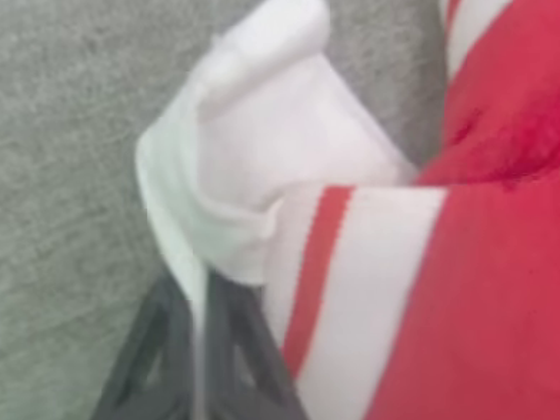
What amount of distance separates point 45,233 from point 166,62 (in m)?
0.029

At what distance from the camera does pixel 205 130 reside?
0.292 ft

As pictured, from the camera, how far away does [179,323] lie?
0.283 feet

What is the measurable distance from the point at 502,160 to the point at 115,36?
55 mm

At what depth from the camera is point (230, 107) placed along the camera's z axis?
91 millimetres

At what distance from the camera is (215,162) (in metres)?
0.089

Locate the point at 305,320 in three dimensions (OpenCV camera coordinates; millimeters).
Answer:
(3, 14, 88)

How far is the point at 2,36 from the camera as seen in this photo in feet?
0.312

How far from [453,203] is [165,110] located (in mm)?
41

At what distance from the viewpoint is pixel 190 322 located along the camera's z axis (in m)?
0.087

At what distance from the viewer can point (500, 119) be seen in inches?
3.47

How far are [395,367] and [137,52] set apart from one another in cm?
5.5

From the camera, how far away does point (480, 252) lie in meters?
0.087

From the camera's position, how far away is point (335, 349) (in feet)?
0.288

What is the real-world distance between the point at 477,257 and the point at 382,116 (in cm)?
2.8

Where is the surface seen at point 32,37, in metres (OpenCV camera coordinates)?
(-0.034, -0.024, 0.096)

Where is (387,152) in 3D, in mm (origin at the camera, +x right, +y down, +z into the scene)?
(15, -8, 101)

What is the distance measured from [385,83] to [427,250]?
30 millimetres
